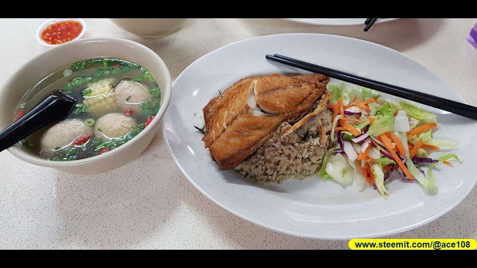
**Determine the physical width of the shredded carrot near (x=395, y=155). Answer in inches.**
0.2 inches

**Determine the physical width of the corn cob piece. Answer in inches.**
1.4 inches

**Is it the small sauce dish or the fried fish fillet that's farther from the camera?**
the small sauce dish

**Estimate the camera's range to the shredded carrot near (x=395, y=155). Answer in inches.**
13.9 inches

